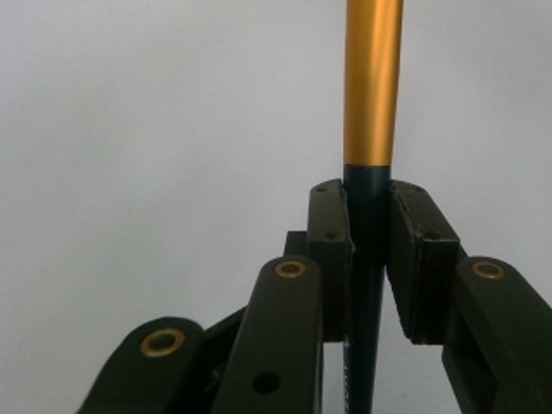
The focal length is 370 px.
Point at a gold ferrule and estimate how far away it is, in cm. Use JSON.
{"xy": [364, 66], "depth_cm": 8.4}
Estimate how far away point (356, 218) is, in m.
0.100
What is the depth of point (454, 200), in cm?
21.6
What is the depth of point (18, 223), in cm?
17.4
